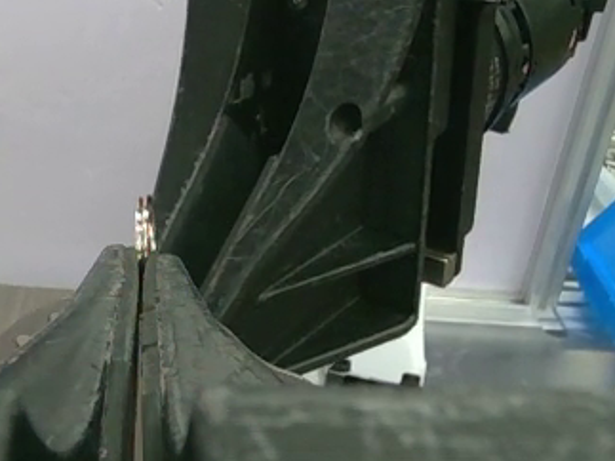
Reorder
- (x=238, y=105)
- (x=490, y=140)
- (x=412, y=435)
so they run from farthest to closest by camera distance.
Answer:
(x=490, y=140) → (x=238, y=105) → (x=412, y=435)

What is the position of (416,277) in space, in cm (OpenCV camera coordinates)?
(2.6, 1.1, 21.8)

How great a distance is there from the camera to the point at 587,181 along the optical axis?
0.88 meters

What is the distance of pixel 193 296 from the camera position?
11.7cm

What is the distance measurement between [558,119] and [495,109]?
64.0 centimetres

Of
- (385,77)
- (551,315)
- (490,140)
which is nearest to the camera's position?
(385,77)

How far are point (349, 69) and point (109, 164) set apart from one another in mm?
677

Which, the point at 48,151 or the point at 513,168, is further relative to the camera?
the point at 513,168

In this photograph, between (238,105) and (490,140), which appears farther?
(490,140)

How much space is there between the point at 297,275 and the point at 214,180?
3.2 cm

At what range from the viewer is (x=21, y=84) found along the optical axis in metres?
0.78

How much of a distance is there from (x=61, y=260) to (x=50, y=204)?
0.228ft

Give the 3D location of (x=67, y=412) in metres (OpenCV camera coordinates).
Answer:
(-0.022, 0.017, 0.073)

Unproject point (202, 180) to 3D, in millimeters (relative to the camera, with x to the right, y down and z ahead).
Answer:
(-26, -13, 203)

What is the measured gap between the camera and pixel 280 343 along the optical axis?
202mm

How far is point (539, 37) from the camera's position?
10.63 inches

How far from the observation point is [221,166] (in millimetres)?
208

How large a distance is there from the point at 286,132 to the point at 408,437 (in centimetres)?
19.2

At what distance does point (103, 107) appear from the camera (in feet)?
2.62

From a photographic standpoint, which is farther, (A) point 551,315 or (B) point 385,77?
(A) point 551,315

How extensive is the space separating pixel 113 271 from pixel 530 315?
2.849 feet

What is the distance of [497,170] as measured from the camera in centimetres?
88.7

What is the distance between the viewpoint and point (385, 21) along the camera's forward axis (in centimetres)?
18.5
